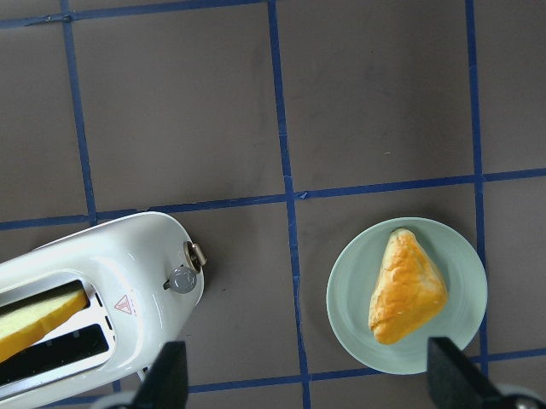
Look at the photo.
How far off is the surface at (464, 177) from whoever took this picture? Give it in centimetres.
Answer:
The surface at (464, 177) sits about 49.7 cm away.
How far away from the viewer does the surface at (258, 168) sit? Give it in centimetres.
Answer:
I'd say 49.1 cm.
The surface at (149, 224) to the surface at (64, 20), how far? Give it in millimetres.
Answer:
I'd say 271 mm.
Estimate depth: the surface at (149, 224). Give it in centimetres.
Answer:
Close to 41.7 cm.
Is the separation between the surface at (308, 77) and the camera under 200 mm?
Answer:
No
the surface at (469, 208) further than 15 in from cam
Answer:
Yes
